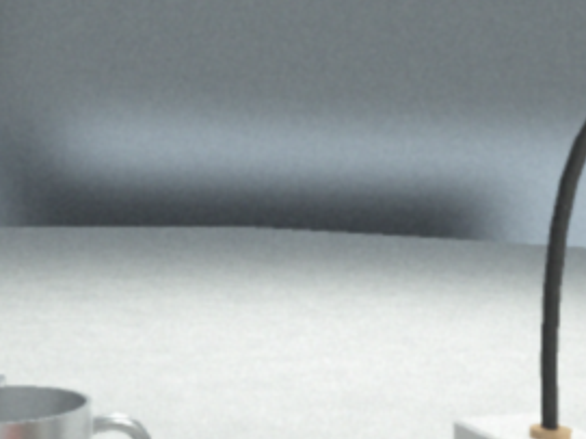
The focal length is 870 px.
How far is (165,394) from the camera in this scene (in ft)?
2.87

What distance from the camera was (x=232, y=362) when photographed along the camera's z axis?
41.85 inches

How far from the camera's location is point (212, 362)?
1060 mm

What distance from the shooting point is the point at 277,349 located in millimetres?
1167
